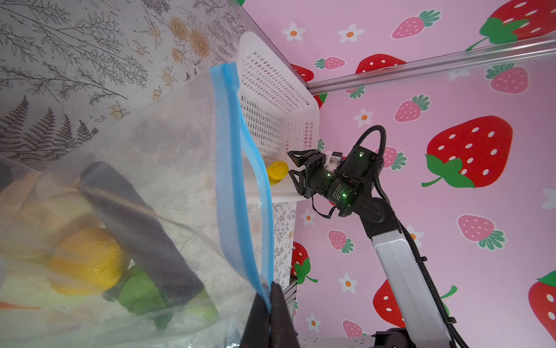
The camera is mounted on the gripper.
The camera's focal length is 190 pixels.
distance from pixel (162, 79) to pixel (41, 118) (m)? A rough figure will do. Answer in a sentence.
The real-world distance between pixel (162, 79) and pixel (41, 118) is approximately 0.15 metres.
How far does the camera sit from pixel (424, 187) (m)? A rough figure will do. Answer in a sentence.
Pixel (424, 187) sits 0.59 metres from the camera.
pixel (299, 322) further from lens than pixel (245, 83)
yes
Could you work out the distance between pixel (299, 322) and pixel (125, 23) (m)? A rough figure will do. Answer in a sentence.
Taking depth into account, pixel (299, 322) and pixel (125, 23) are 0.97 metres apart.
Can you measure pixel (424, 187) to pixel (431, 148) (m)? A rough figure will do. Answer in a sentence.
A straight line from pixel (424, 187) to pixel (431, 148) would be 0.11 metres long.
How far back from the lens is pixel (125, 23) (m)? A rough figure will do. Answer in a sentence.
Looking through the camera, pixel (125, 23) is about 0.26 metres away.
